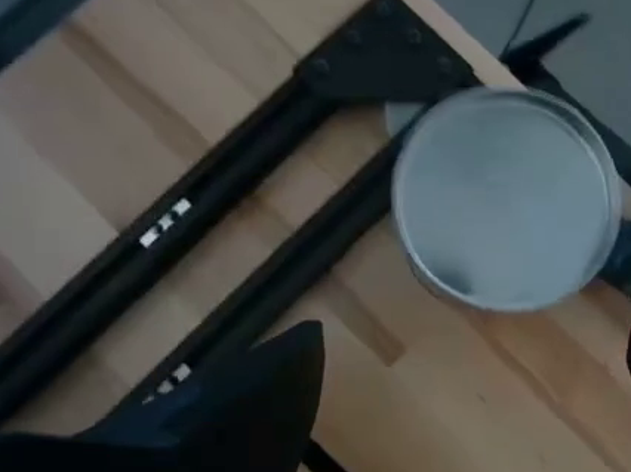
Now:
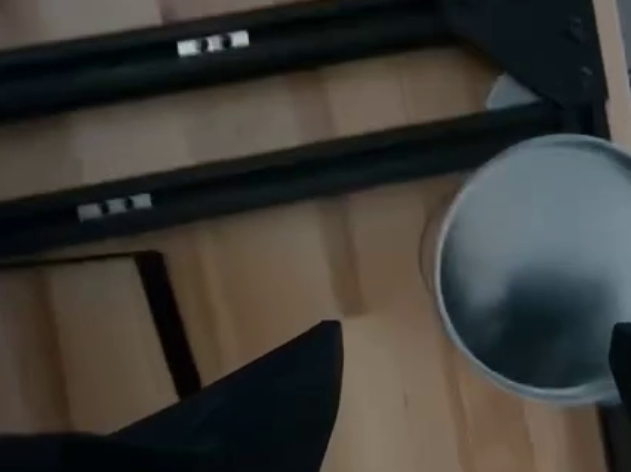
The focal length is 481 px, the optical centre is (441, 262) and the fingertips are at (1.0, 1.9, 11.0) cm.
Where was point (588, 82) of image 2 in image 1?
[448, 66]
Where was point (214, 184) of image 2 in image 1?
[227, 325]
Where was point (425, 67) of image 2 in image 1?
[329, 137]
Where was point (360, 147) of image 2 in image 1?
[316, 225]
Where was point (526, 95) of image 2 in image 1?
[412, 106]
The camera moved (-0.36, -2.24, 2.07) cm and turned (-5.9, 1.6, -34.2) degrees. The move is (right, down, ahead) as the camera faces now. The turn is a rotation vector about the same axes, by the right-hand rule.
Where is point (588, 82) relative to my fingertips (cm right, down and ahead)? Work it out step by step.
Same point in image 1: (448, 66)
Lens distortion: small
Corrected for the turn = (448, 66) rotated by (5.9, -1.6, 34.2) degrees = (564, 46)
Parallax in y = 46 − 82 = -36 px
Pixels from centre = 46 − 262 = -216 px
Depth = (focal length × move down − pixels from centre × move ahead) ÷ parallax = (481 × (-2.24) − (-216) × 2.07) ÷ (-36) = (-1077.44 − (-447.12)) ÷ (-36) = -630.32 ÷ (-36) = 17.5 cm
Right of the camera = (x − centre x) × depth ÷ focal length = (588 − 441) × 17.5 ÷ 481 = 5.3 cm
Down from the camera = (y − centre y) × depth ÷ focal length = (82 − 262) × 17.5 ÷ 481 = -6.5 cm
Offset = (right, down, depth) − fingertips = (5.3, -6.5, 17.5) − (1.0, 1.9, 11.0) = (4.3, -8.4, 6.5) cm
Is that point where the fingertips would close? no
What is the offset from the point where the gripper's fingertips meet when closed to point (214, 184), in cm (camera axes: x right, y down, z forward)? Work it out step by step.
Same point in image 1: (227, 325)
Lens distortion: small
Corrected for the turn = (227, 325) rotated by (5.9, -1.6, 34.2) degrees = (226, 141)
Parallax in y = 141 − 184 = -43 px
Pixels from centre = 141 − 262 = -121 px
Depth = (focal length × move down − pixels from centre × move ahead) ÷ parallax = (481 × (-2.24) − (-121) × 2.07) ÷ (-43) = (-1077.44 − (-250.47)) ÷ (-43) = -826.97 ÷ (-43) = 19.2 cm
Right of the camera = (x − centre x) × depth ÷ focal length = (214 − 441) × 19.2 ÷ 481 = -9.1 cm
Down from the camera = (y − centre y) × depth ÷ focal length = (184 − 262) × 19.2 ÷ 481 = -3.1 cm
Offset = (right, down, depth) − fingertips = (-9.1, -3.1, 19.2) − (1.0, 1.9, 11.0) = (-10.1, -5.0, 8.2) cm
Is that point where the fingertips would close? no
